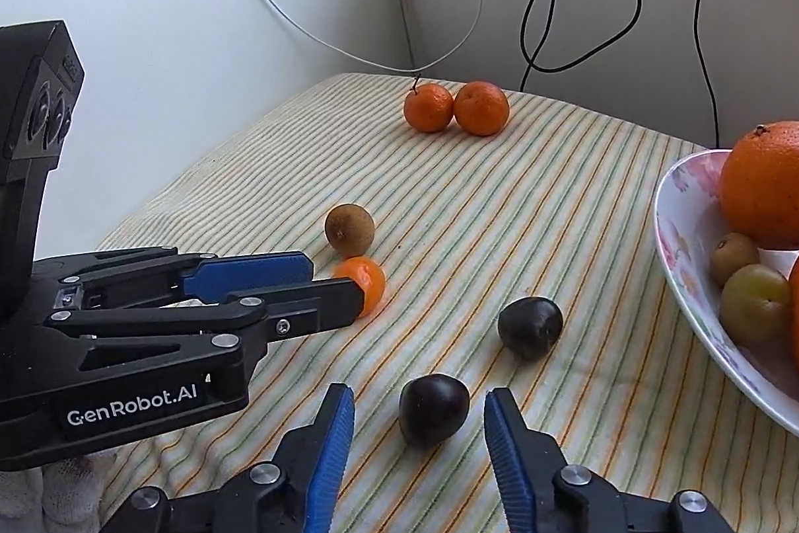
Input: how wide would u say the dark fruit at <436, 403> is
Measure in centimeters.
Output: roughly 2.2 cm
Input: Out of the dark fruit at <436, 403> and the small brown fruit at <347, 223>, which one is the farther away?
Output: the small brown fruit
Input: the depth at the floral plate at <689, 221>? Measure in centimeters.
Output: roughly 15.5 cm
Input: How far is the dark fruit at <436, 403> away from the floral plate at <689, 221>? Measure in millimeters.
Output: roughly 141 mm
